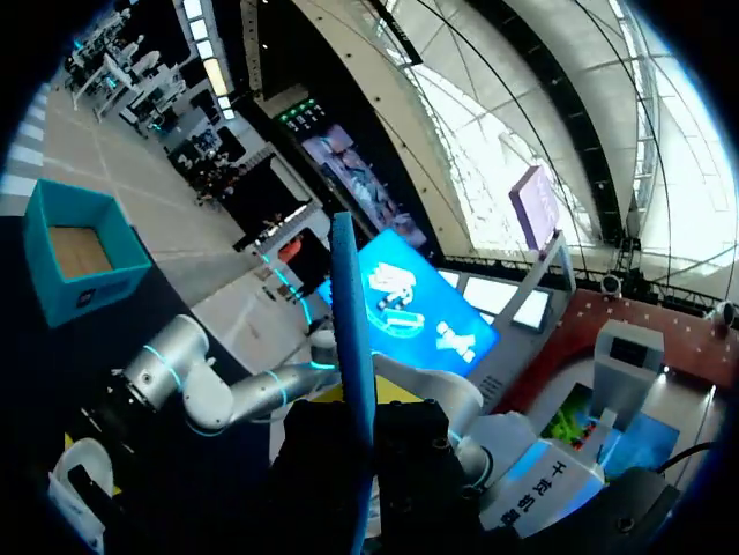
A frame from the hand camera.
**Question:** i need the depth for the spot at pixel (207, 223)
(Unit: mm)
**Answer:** Approx. 4641 millimetres.

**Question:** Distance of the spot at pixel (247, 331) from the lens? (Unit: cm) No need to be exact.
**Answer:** Approx. 310 centimetres.

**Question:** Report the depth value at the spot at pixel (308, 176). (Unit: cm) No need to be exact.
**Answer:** Approx. 719 centimetres.

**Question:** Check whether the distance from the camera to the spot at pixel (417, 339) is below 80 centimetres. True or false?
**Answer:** False.

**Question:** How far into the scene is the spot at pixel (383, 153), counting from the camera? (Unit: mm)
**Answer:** Approx. 7070 millimetres.

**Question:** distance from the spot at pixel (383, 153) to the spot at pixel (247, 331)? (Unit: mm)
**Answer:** Approx. 6646 millimetres.

